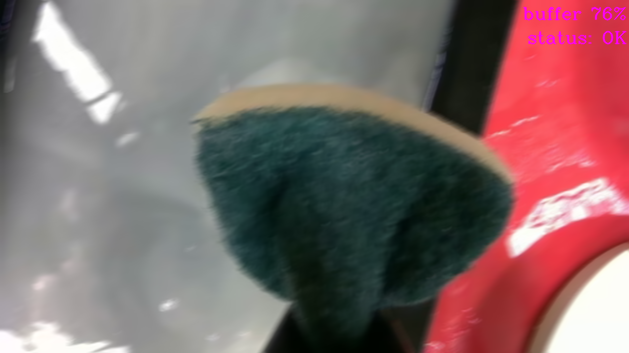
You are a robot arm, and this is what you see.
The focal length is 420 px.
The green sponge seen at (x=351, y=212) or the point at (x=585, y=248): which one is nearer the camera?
green sponge seen at (x=351, y=212)

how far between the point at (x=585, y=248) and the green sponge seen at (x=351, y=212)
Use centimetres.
21.1

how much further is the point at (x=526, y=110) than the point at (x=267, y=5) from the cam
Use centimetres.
2.8

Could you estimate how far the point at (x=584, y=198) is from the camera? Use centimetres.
21.7

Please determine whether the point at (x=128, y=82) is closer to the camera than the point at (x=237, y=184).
No

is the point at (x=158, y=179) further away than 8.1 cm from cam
Yes

